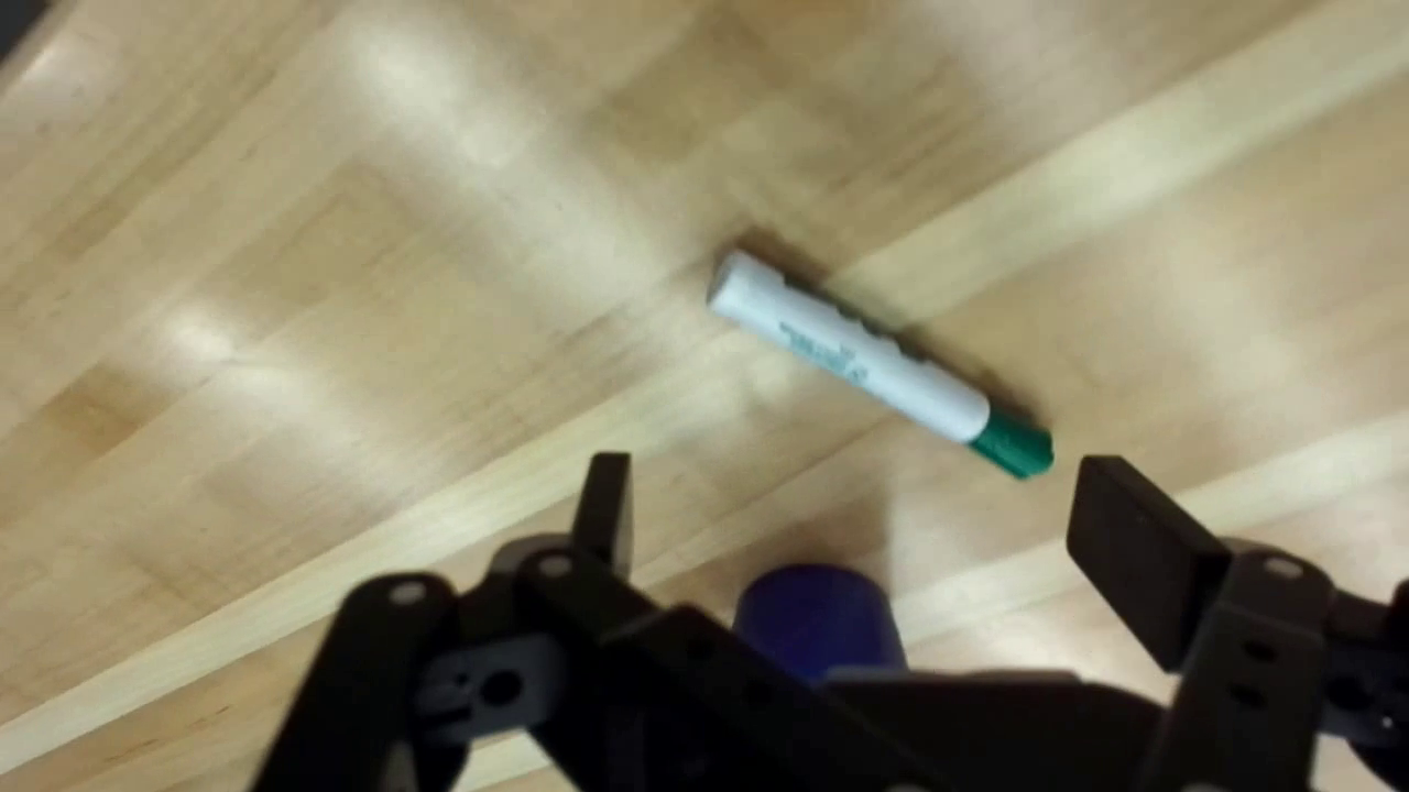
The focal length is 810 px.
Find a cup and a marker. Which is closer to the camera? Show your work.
Cup: at (817, 622), depth ≈ 27.9 cm
Marker: at (880, 369), depth ≈ 23.8 cm
Comparison: 23.8 < 27.9
Closer: marker
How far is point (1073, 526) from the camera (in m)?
0.16
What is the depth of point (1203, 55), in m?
0.20
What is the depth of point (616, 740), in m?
0.10
